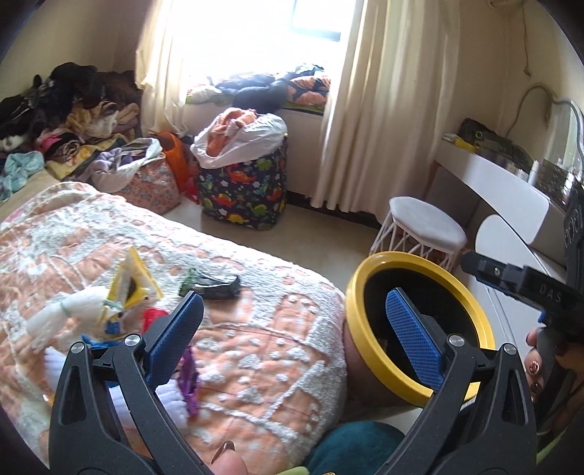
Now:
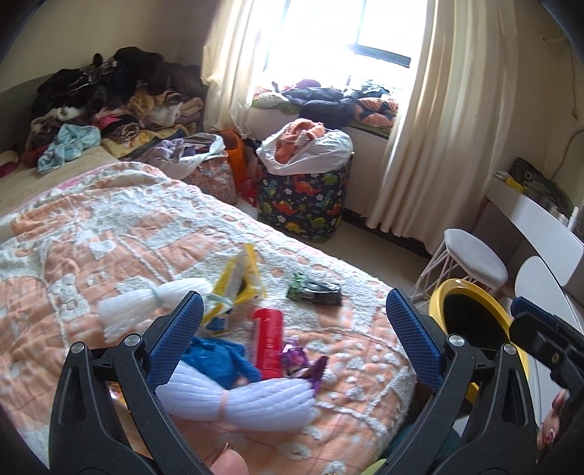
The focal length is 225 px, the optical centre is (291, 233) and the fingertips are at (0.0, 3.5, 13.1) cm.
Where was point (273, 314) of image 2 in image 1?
[156, 314]
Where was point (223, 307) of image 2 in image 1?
[109, 311]
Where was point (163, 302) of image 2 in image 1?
[70, 312]
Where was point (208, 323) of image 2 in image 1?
[105, 327]
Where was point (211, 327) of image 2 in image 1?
[109, 332]
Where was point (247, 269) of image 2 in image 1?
[135, 272]
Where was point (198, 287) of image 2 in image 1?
[95, 295]
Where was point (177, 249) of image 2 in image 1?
[90, 261]
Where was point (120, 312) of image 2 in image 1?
[40, 326]
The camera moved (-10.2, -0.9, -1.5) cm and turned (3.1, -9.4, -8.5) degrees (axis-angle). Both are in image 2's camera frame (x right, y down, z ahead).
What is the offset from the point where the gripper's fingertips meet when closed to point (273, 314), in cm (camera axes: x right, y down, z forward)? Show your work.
Match in image 1: (156, 314)
Lens distortion: too large to triangulate
Estimated depth: about 22.6 cm
Right of the camera: about -1.9 cm
Down from the camera: about 8.6 cm
From the fingertips = (right, down, depth) - fingertips = (-1.9, 8.6, 22.6) - (0.0, 3.5, 13.1) = (-1.9, 5.1, 9.5) cm
Would closing now pinch that exact spot? no
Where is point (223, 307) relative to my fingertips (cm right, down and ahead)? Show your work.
Match in image 1: (109, 311)
Lens distortion: too large to triangulate
Estimated depth: about 21.2 cm
Right of the camera: about -6.9 cm
Down from the camera: about 7.5 cm
From the fingertips = (right, down, depth) - fingertips = (-6.9, 7.5, 21.2) - (0.0, 3.5, 13.1) = (-6.9, 4.0, 8.1) cm
Would closing now pinch that exact spot? no
